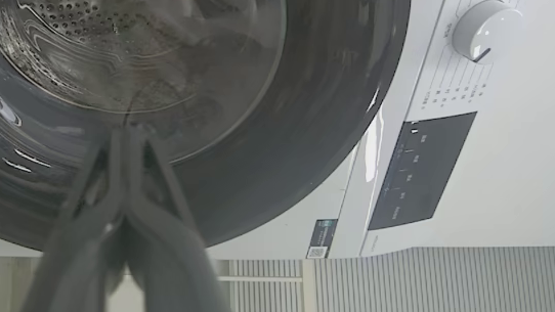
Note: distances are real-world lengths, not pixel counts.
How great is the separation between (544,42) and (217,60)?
0.316 m

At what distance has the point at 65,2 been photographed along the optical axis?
441 millimetres

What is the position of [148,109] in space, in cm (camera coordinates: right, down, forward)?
(-13.2, -4.7, 51.0)

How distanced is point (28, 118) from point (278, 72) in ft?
0.850

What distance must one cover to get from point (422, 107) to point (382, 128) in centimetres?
4.3

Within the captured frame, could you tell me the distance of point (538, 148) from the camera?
64.2cm

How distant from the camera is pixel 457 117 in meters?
0.568

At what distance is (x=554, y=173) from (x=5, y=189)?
62.1cm

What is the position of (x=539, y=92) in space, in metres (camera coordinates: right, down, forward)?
(0.262, -0.067, 0.586)

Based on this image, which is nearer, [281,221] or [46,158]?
[46,158]

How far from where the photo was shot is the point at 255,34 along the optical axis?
1.494 ft

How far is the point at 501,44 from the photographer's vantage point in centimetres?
50.3

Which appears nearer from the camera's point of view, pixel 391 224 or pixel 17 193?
pixel 17 193

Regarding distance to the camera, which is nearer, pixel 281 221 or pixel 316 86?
pixel 316 86

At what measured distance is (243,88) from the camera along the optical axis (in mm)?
480

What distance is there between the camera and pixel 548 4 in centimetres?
51.9

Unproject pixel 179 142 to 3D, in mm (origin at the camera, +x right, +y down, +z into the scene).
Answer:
(-99, -12, 508)

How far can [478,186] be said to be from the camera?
0.656 m

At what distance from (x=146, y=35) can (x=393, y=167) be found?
0.296m

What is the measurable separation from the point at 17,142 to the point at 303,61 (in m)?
0.288

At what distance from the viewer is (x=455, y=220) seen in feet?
2.237
